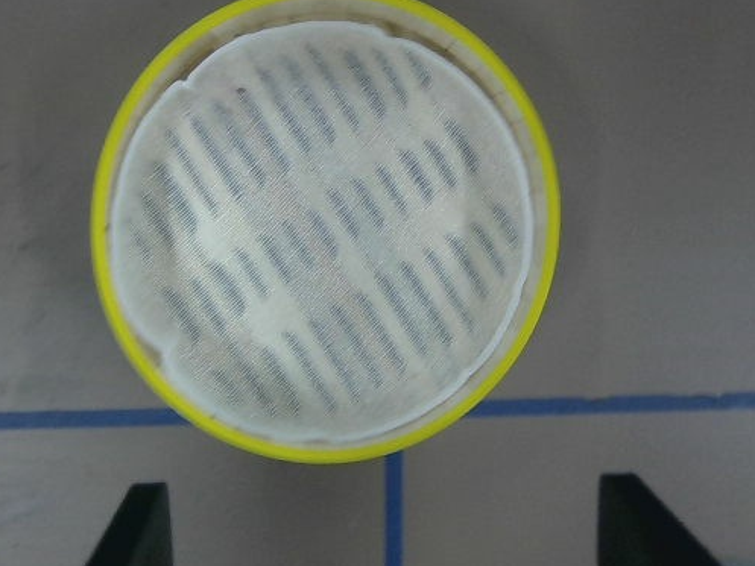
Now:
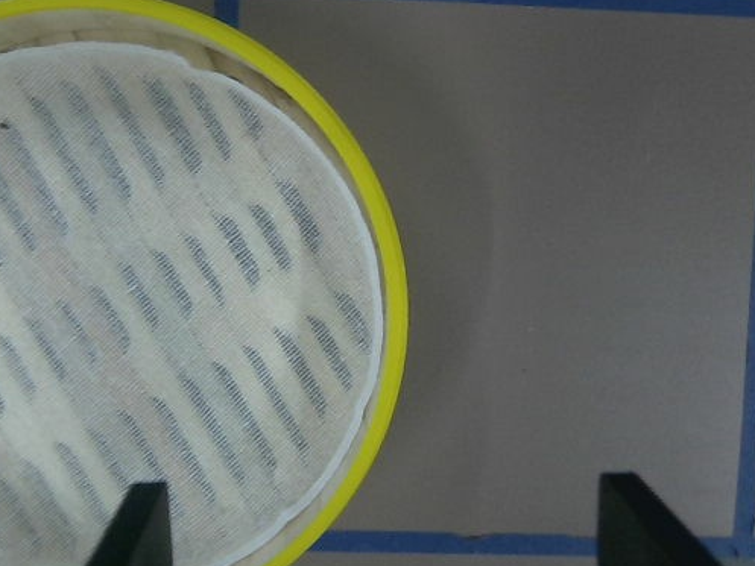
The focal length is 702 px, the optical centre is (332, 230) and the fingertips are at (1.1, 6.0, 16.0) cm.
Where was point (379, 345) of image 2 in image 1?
[530, 239]
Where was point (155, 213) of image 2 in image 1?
[354, 150]
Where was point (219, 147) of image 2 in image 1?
[400, 98]
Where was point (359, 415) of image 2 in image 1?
[517, 294]
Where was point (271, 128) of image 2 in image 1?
[439, 79]
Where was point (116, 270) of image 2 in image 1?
[326, 196]
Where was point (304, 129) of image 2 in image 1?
[468, 78]
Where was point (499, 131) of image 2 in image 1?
[601, 76]
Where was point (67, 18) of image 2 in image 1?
[292, 6]
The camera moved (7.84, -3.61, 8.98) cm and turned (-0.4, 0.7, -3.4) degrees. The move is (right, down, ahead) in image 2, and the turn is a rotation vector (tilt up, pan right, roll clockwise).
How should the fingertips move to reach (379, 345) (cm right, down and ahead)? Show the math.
Match in image 1: (530, 239)
Lens distortion: small
Without the rotation = (530, 239) rotated by (0.4, -0.7, 3.4) degrees = (520, 246)
Disparity in x = 520 - 379 = 141 px
Pixels from centre = 520 - 332 = 188 px
Depth = (focal length * move right - pixels from centre * move ahead) / disparity = (702 * 7.84 - 188 * 8.98) / 141 = (5503.68 - 1688.24) / 141 = 3815.44 / 141 = 27.1 cm
Right of the camera = (x - centre x) * depth / focal length = (379 - 332) * 27.1 / 702 = 1.8 cm
Down from the camera = (y - centre y) * depth / focal length = (345 - 230) * 27.1 / 702 = 4.4 cm
From the fingertips = (right, down, depth) - fingertips = (1.8, 4.4, 27.1) - (1.1, 6.0, 16.0) = (0.7, -1.6, 11.1) cm
Between the fingers? no
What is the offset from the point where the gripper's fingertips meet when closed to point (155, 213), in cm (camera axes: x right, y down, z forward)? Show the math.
Match in image 1: (354, 150)
Lens distortion: small
Without the rotation = (354, 150) rotated by (0.4, -0.7, 3.4) degrees = (350, 146)
Disparity in x = 350 - 155 = 195 px
Pixels from centre = 350 - 332 = 18 px
Depth = (focal length * move right - pixels from centre * move ahead) / disparity = (702 * 7.84 - 18 * 8.98) / 195 = (5503.68 - 161.64) / 195 = 5342.04 / 195 = 27.4 cm
Right of the camera = (x - centre x) * depth / focal length = (155 - 332) * 27.4 / 702 = -6.9 cm
Down from the camera = (y - centre y) * depth / focal length = (213 - 230) * 27.4 / 702 = -0.7 cm
From the fingertips = (right, down, depth) - fingertips = (-6.9, -0.7, 27.4) - (1.1, 6.0, 16.0) = (-8.0, -6.7, 11.4) cm
Between the fingers? no
